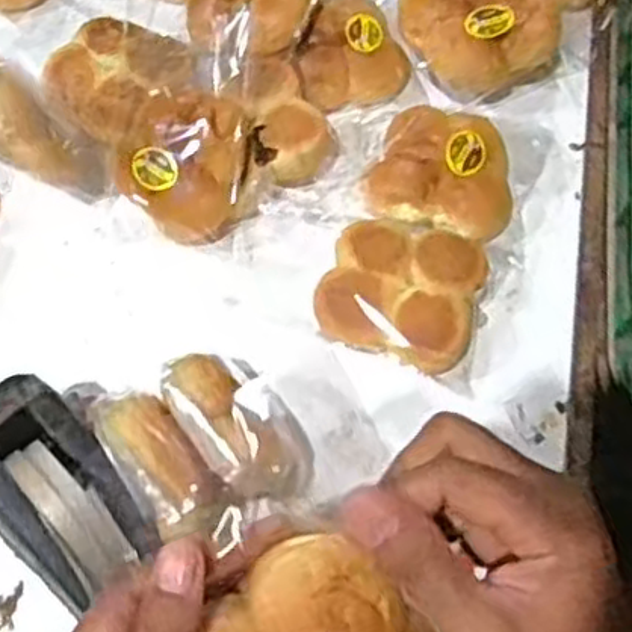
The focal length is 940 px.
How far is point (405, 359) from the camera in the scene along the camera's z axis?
2.239ft

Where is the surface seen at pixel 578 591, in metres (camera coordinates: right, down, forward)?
(0.089, 0.092, 0.346)

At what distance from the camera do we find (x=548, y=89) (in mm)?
797

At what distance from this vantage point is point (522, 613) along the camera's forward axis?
0.345m

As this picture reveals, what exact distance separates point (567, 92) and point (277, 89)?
258 millimetres

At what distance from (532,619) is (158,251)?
18.01 inches

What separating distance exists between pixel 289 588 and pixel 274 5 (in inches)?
20.26

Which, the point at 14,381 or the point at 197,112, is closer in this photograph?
the point at 14,381

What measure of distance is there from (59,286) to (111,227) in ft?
0.202

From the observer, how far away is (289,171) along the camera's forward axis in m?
0.714

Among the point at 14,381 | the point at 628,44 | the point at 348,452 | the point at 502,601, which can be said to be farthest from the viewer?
the point at 628,44

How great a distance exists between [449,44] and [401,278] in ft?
0.665

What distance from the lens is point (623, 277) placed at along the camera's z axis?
74.1 cm

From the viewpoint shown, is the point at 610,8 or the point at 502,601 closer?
the point at 502,601

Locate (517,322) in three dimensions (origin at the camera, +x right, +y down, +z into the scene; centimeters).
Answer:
(15.0, 0.3, 72.1)

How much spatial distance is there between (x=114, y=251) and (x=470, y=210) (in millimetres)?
280

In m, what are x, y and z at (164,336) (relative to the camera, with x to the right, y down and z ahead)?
(-0.114, 0.014, 0.703)

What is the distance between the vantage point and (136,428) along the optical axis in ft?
1.912

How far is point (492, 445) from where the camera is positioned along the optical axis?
38.3cm

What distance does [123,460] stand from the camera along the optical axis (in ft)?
1.878

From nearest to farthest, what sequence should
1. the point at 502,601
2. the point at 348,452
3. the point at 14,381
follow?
the point at 502,601, the point at 14,381, the point at 348,452

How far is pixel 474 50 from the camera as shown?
73.3 cm

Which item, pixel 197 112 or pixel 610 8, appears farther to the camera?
pixel 610 8
